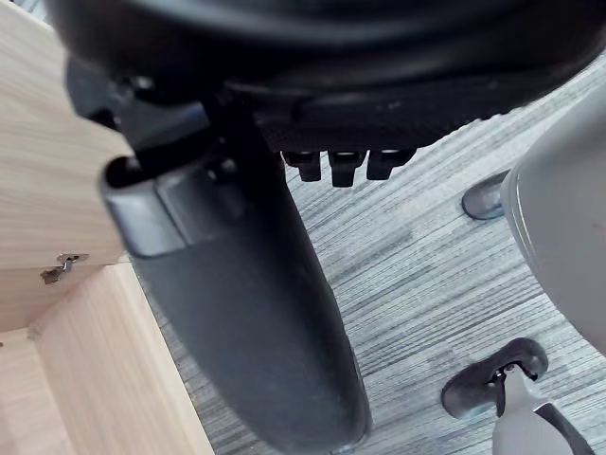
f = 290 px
1. Range to the surface at x=276, y=428, in centimetres? Tell me briefly.
Approximately 6.5 cm.
2. Calculate the distance from the surface at x=339, y=90 to the surface at x=465, y=284. Measure in centimetres. Tell me briefly.
My estimate is 55.5 cm.
3. Please tell me the depth of the surface at x=395, y=293 as seen from the camera. Measure in centimetres. Tell me briefly.
55.2 cm, roughly.
